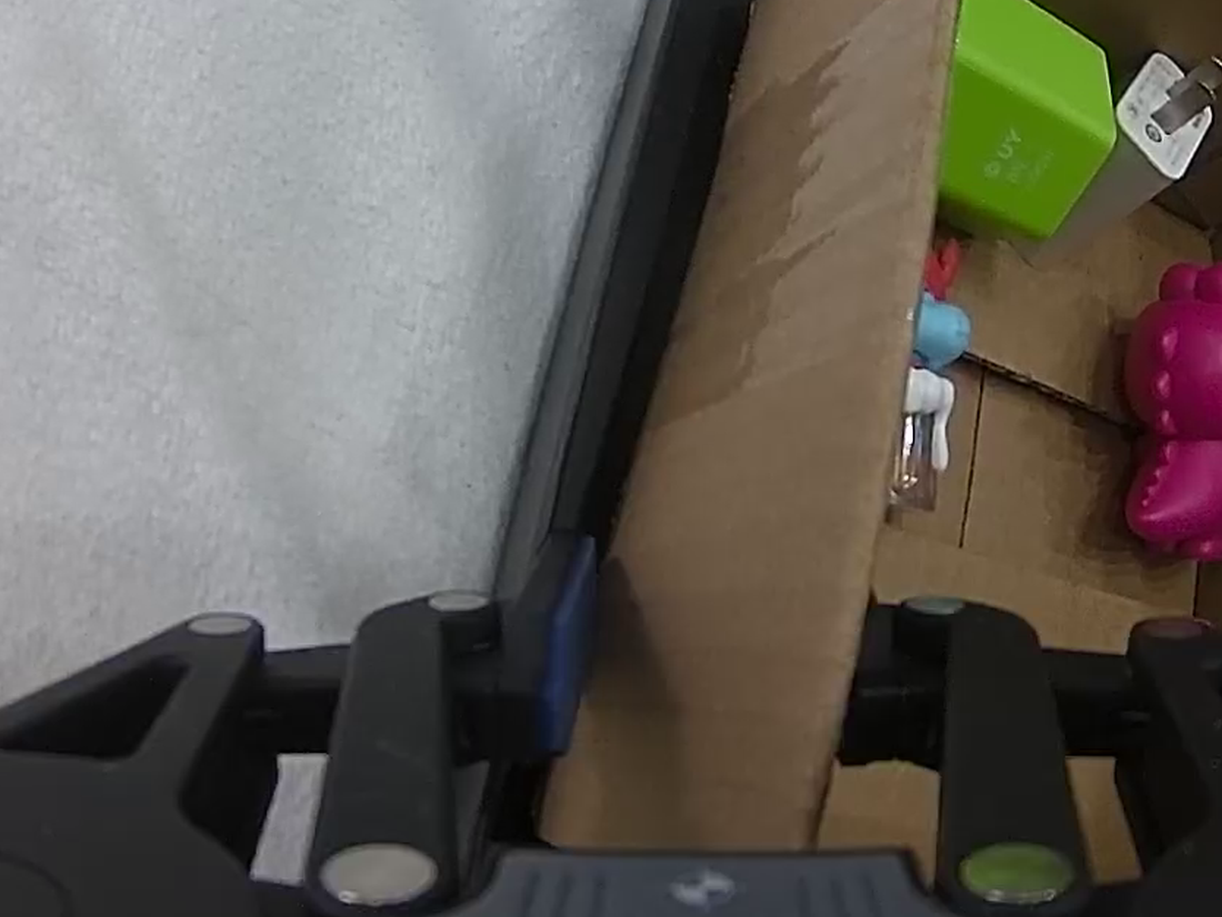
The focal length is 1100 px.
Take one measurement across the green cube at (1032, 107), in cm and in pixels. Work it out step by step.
Physical size ≈ 4.7 cm
Opposite edges: (1016, 235), (1045, 11)
Size in the image = √((1045 − 1016)² + (235 − 11)²) = 226 px
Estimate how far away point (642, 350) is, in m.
0.208
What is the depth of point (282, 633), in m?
0.171
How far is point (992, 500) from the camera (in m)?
0.226
